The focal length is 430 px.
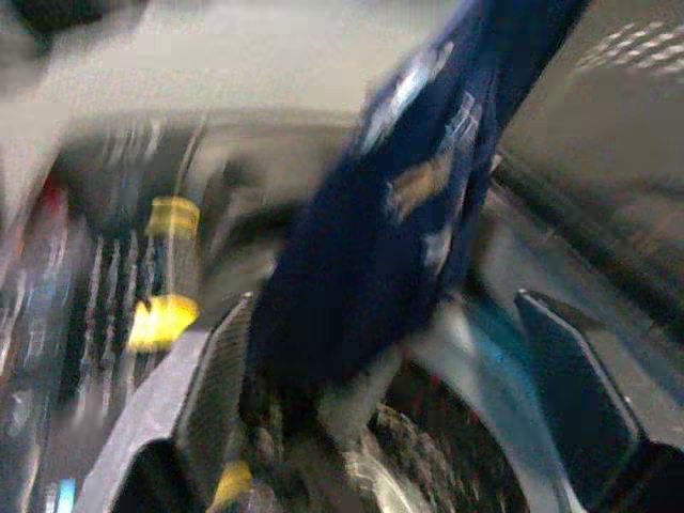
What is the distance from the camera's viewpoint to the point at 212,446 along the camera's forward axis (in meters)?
0.080

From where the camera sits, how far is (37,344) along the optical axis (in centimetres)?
19.1

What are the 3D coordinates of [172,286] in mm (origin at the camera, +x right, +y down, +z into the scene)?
(-87, 18, 223)

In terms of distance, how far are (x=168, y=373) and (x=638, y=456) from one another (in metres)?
0.078

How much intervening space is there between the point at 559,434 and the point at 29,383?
7.66 inches

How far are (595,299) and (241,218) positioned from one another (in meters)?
0.298

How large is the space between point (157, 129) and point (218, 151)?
47mm

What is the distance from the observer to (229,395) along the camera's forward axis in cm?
9.0

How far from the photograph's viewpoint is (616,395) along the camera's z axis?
0.072 metres

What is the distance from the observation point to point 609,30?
0.362 m

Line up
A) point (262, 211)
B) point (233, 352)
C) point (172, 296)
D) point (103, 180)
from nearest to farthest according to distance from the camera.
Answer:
point (233, 352)
point (172, 296)
point (103, 180)
point (262, 211)

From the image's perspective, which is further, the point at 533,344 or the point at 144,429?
the point at 533,344

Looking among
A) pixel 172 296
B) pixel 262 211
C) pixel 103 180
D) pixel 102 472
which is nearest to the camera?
pixel 102 472

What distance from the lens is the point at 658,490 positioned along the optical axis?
69mm

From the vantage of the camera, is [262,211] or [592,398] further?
[262,211]

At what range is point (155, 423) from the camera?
0.226 feet

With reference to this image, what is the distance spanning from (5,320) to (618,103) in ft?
1.459

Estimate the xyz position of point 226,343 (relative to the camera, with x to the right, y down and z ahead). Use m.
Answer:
(-0.024, 0.019, 0.090)

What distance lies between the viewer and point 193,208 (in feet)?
0.953

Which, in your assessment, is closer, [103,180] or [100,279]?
[100,279]

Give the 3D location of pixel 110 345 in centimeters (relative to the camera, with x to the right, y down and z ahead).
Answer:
(-10.2, 4.2, 19.0)

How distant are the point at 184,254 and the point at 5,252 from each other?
0.095 meters

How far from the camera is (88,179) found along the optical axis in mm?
281
